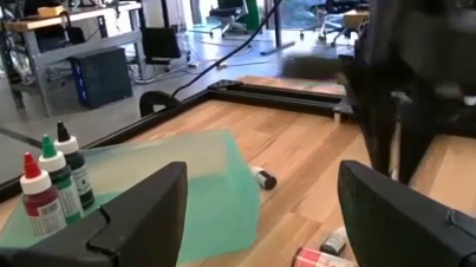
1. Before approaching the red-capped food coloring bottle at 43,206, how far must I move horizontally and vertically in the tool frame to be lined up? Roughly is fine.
Left by 20 cm, down by 17 cm.
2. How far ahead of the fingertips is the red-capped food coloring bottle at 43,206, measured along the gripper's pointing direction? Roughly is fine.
Around 24 cm.
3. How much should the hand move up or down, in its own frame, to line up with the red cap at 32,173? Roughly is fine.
Down by 13 cm.
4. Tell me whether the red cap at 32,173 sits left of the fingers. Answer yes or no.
Yes.
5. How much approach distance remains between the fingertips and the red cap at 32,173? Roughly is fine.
Around 24 cm.
